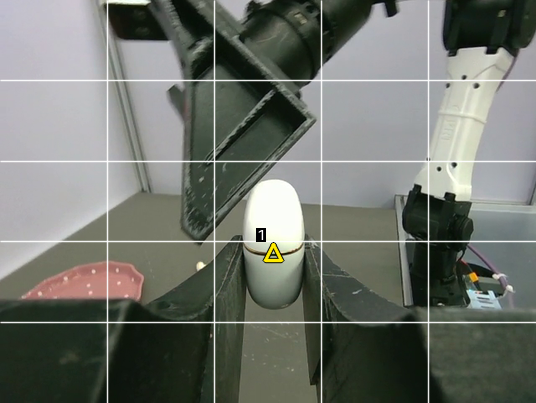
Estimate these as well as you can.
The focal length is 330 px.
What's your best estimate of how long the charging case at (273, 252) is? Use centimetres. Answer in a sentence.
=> I'd put the charging case at (273, 252) at 5.0 cm.
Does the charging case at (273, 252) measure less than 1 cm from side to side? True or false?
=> False
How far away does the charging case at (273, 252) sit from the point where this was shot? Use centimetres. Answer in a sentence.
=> It's about 11.3 cm away.
